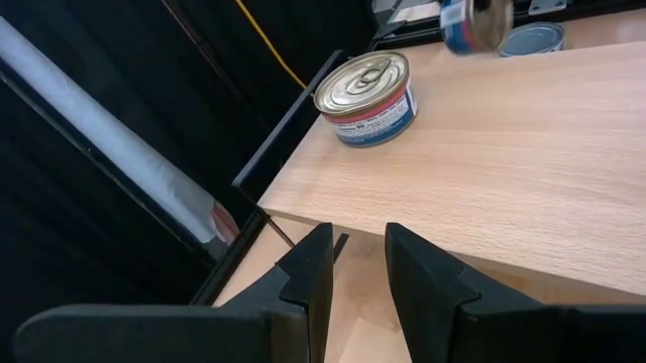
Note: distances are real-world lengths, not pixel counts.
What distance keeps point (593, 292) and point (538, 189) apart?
2.49 inches

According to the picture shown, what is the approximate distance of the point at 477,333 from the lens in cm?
5.1

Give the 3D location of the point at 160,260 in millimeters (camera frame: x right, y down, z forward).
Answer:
(-691, 319, 1365)

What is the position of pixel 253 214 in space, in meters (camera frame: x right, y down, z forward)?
(-0.114, 0.047, 0.519)

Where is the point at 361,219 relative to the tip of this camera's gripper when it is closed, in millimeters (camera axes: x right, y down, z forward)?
(17, 7, 135)

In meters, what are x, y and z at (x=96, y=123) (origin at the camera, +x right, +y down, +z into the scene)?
(-0.758, -0.203, 1.070)

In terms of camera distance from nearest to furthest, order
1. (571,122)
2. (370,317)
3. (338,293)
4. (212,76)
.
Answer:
(571,122)
(370,317)
(338,293)
(212,76)

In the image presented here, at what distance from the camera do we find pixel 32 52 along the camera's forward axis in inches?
37.09

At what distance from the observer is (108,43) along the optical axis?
1.155 m

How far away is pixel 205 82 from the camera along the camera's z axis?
1601mm

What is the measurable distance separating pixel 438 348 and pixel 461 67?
299mm

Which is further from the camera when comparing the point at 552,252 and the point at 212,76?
the point at 212,76

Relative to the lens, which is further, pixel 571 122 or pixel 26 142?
pixel 26 142

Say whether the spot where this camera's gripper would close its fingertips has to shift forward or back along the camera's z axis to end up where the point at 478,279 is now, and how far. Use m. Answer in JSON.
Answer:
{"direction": "back", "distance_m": 0.043}

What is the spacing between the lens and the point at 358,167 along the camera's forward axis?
0.924 ft

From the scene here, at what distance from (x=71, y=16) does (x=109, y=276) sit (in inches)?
36.08

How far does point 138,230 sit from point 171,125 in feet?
1.430

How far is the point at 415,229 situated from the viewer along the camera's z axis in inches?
8.60

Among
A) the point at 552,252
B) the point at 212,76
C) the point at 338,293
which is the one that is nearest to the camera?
the point at 552,252

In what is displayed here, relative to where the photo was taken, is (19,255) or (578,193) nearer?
(578,193)

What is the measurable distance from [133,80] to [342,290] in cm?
121.7

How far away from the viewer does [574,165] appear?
7.70 inches

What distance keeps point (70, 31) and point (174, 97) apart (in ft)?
1.303

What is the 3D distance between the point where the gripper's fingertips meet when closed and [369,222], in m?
0.132

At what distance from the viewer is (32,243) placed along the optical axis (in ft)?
3.419

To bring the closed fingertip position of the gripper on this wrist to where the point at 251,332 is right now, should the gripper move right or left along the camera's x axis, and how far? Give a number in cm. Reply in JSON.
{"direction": "left", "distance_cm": 1.8}

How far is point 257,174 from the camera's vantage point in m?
0.308
